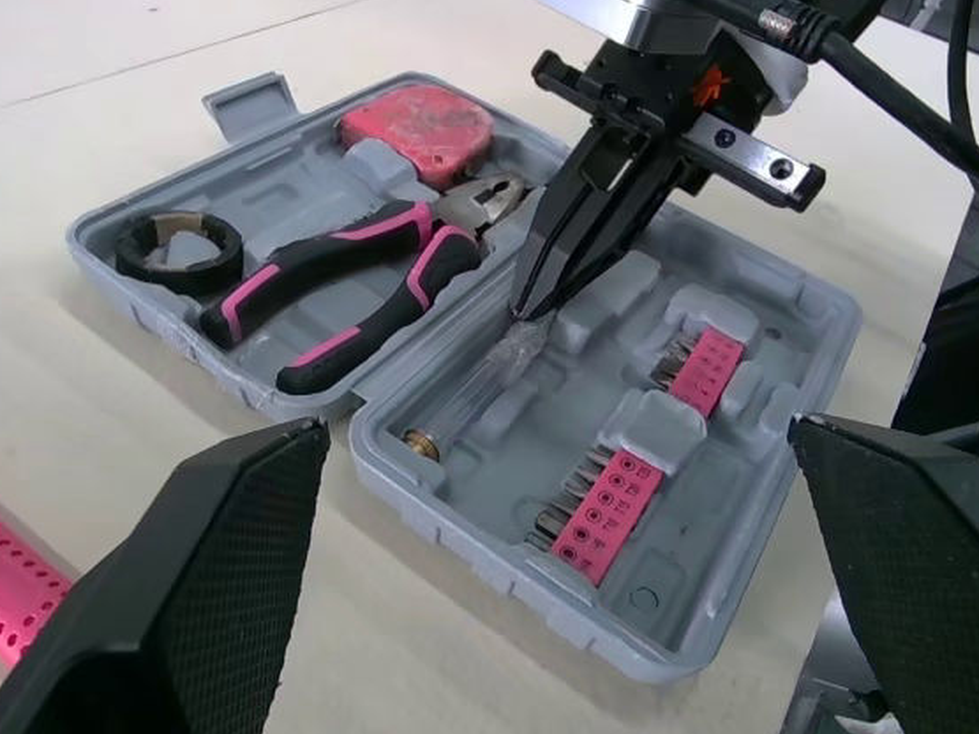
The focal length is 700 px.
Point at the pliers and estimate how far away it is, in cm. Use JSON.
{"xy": [445, 230], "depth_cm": 27.2}
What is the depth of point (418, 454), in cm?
20.6
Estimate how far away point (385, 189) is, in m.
0.293
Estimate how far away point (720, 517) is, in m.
0.219
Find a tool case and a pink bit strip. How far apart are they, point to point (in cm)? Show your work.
Tool case: at (284, 182), depth ≈ 28.8 cm
Pink bit strip: at (609, 512), depth ≈ 20.1 cm
Difference in the image plane ≈ 17.1 cm
Depth difference = 28.8 − 20.1 = 8.7 cm
Total distance = √(difference in the image plane² + depth difference²) = √(17.1² + 8.7²) = 19.2 cm
